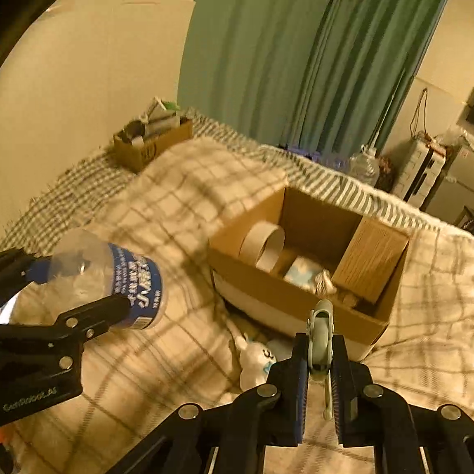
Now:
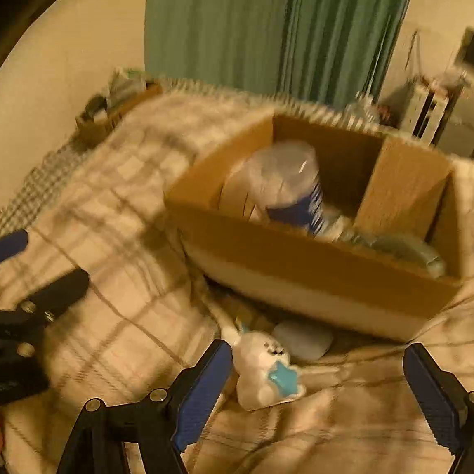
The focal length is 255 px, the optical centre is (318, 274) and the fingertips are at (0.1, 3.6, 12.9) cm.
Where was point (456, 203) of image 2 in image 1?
[403, 270]
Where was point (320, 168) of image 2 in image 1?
[314, 231]
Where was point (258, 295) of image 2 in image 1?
[261, 319]
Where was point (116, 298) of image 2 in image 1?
[166, 306]
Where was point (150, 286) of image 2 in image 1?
[188, 302]
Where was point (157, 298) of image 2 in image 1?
[192, 311]
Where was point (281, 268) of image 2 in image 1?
[280, 303]
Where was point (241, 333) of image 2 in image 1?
[248, 342]
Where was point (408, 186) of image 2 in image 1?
[374, 253]
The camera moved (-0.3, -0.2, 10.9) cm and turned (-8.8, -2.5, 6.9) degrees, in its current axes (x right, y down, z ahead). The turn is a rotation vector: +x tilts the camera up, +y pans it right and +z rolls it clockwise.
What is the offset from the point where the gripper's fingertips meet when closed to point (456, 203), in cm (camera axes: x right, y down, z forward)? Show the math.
Same point in image 1: (403, 270)
Lens distortion: too large to triangulate
Depth ≈ 18.3 cm
Right of the camera ≈ 11.5 cm
Down from the camera ≈ -5.9 cm
Offset = (right, down, depth) - fingertips = (11.5, -5.9, 18.3) - (0.1, 3.6, 12.9) = (11.4, -9.5, 5.4) cm
Between the fingers? no
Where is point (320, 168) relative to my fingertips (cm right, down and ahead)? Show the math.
Same point in image 1: (314, 231)
Lens distortion: too large to triangulate
Depth ≈ 29.5 cm
Right of the camera ≈ 0.3 cm
Down from the camera ≈ -13.1 cm
Offset = (right, down, depth) - fingertips = (0.3, -13.1, 29.5) - (0.1, 3.6, 12.9) = (0.2, -16.7, 16.6) cm
Between the fingers? no
